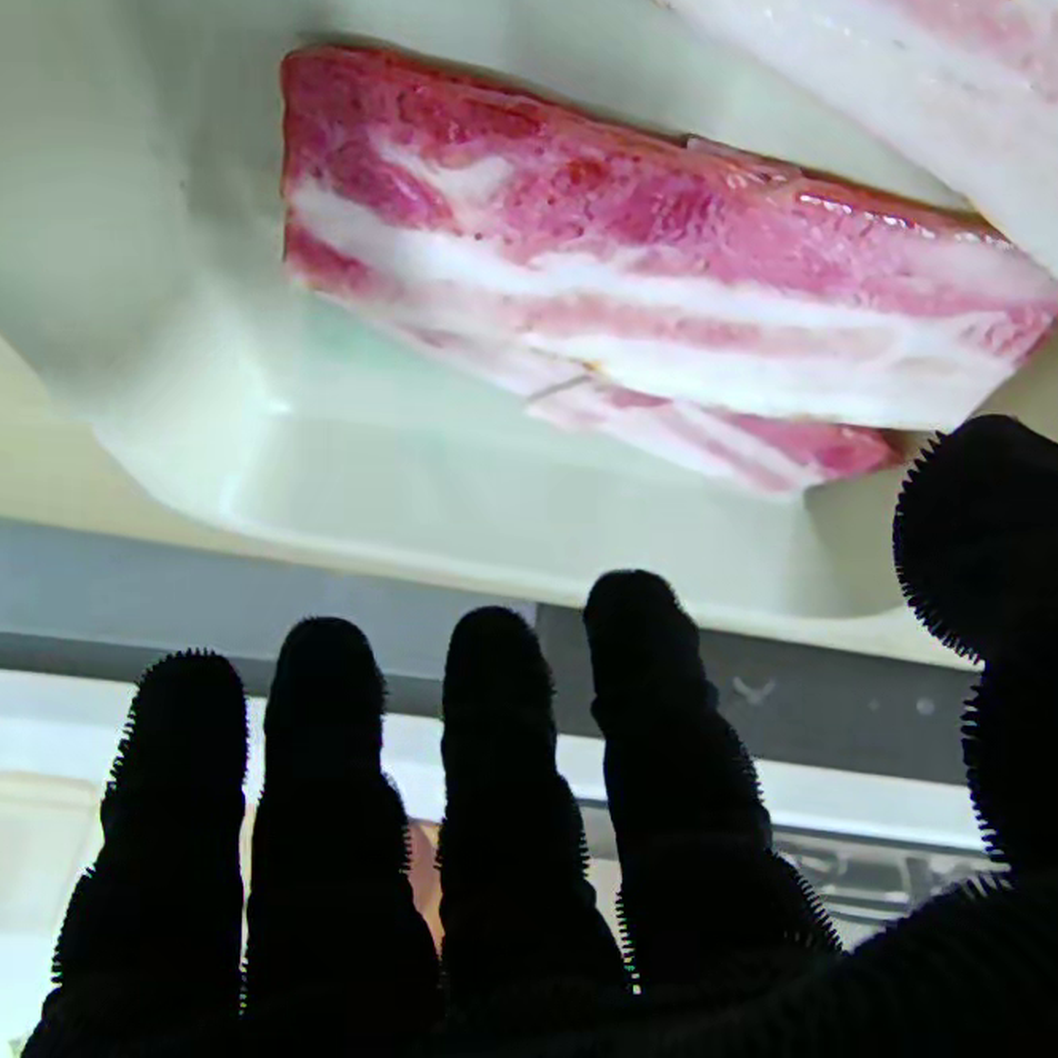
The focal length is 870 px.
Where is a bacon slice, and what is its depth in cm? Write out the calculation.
Pixel: (743, 288)
Endpoints: (283, 182), (996, 385)
Apparent size = √((996 − 283)² + (385 − 182)²) = 741 px
Real size ≈ 15.4 cm
Depth = focal length × real size ÷ apparent size = 870 × 15.4 ÷ 741 = 18.1 cm
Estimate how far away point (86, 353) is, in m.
0.19
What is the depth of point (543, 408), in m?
0.24
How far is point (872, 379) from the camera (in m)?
0.19
